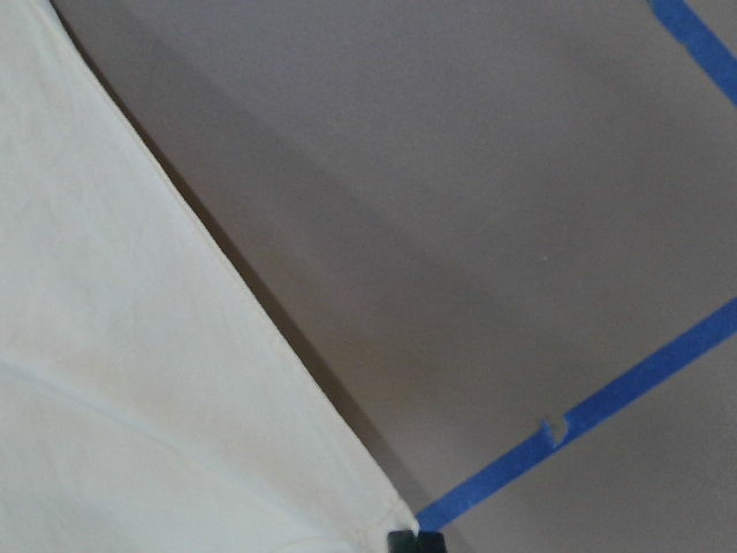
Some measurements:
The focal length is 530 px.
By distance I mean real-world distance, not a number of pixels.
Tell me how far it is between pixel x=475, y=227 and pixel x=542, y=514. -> approx 0.113 metres
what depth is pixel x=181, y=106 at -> I'd estimate 0.232 metres.
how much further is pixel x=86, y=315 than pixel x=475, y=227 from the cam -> Close to 0.036 metres.
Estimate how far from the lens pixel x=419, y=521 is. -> Depth: 0.215 metres.
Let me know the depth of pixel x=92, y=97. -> Around 0.240 metres.
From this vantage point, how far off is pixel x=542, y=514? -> It's 0.204 metres away.
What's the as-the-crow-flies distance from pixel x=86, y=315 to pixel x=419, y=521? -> Straight line: 0.171 metres.
